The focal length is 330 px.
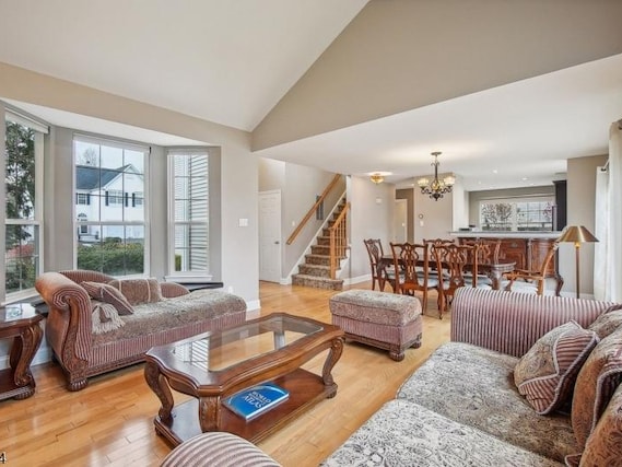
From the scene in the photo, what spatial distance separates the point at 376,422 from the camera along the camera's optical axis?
1326 millimetres

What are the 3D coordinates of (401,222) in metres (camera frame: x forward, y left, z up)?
(11.52, -3.12, 0.37)

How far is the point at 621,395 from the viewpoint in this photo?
0.92m

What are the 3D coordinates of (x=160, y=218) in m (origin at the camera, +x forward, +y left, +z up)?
(4.37, 2.06, 0.21)

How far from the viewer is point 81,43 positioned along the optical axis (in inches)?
110

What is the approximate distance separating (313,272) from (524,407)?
5.63 metres

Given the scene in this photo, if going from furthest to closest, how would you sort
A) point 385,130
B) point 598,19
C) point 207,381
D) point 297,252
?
point 297,252 → point 385,130 → point 598,19 → point 207,381

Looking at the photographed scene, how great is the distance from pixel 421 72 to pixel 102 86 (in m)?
3.17

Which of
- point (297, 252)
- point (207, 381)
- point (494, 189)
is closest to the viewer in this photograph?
point (207, 381)

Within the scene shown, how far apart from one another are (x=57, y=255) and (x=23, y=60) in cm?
191

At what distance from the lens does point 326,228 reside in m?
8.02

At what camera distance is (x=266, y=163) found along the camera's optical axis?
7435mm

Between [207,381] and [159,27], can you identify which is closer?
[207,381]

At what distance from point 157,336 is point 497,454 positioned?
2.61 m

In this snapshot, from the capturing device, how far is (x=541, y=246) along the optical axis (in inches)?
266

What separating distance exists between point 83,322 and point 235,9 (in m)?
3.00

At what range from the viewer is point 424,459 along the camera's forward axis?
1112 mm

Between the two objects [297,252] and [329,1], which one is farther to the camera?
[297,252]

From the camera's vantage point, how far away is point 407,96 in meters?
3.20

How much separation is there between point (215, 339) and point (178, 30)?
2.81 meters

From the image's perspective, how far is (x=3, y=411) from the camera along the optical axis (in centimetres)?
208

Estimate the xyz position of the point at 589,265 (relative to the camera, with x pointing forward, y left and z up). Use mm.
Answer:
(5335, -4357, -499)

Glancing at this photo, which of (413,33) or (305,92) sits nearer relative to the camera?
(413,33)
